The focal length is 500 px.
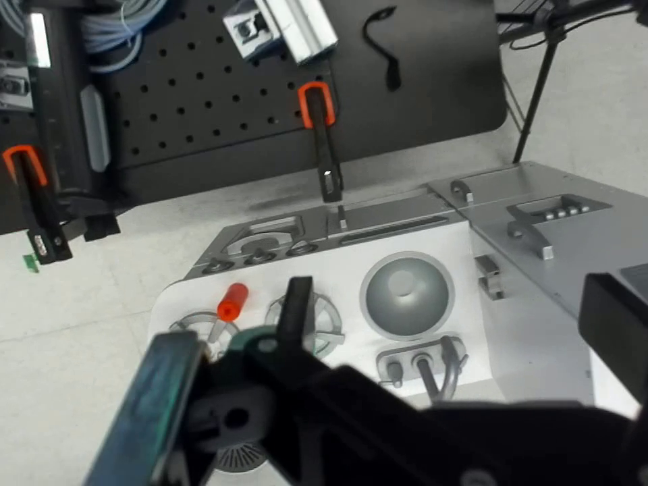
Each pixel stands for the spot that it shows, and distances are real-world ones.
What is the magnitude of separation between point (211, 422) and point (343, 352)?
784mm

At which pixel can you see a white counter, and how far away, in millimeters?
[338, 271], 840 millimeters

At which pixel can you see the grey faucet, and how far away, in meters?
(426, 375), 0.837 meters

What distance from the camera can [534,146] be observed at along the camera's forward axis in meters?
1.149

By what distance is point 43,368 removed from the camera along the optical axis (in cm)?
144.5

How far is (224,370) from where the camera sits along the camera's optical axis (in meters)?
0.115

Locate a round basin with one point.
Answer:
(408, 312)

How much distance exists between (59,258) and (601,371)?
1.645 feet

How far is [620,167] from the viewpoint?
45.37 inches

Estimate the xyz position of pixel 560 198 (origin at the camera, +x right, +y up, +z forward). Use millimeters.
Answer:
(392, 75, 793)

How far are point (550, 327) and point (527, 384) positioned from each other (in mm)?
166

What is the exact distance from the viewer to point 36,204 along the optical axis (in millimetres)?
468

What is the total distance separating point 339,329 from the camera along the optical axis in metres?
0.861

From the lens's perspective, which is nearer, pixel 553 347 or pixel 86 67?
pixel 86 67

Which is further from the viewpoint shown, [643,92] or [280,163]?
[643,92]

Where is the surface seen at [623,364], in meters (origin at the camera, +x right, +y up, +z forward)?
(0.083, -0.034, 0.131)

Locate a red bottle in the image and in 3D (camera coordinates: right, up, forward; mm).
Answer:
(233, 300), at (-138, -89, 775)

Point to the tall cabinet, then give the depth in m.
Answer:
[591, 260], 0.541 m

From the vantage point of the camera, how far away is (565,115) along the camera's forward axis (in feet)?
3.691

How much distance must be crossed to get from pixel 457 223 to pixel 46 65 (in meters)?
0.596

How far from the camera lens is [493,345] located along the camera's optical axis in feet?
2.628

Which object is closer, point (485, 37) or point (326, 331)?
point (485, 37)

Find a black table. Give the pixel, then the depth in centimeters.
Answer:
(416, 121), 45.8 centimeters
